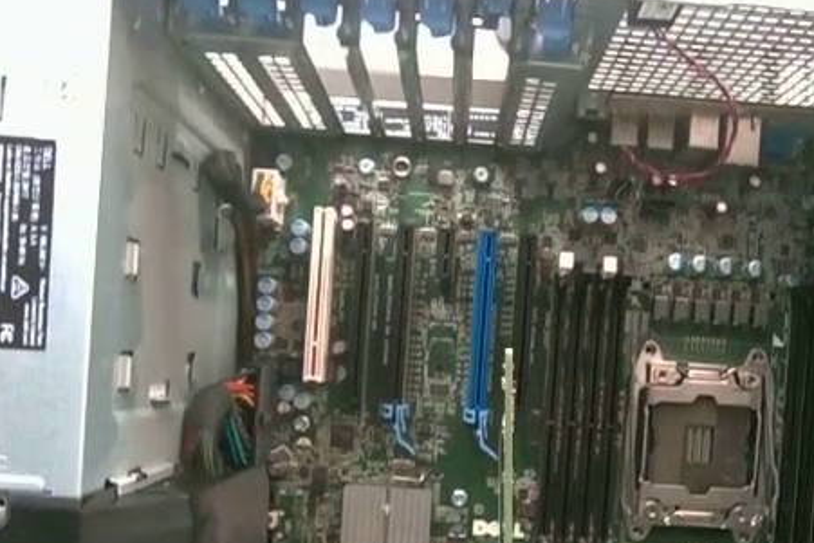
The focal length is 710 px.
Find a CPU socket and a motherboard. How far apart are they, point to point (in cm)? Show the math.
CPU socket: at (699, 426), depth ≈ 36.6 cm
Motherboard: at (643, 296), depth ≈ 36.7 cm
Offset across the image ≈ 7.3 cm
Depth offset = 36.7 - 36.6 = 0.1 cm
Distance = √(offset across the image² + depth offset²) = √(7.3² + 0.1²) = 7.3 cm
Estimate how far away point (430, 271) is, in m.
0.36
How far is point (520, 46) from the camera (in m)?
0.25
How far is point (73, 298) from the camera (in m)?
0.22
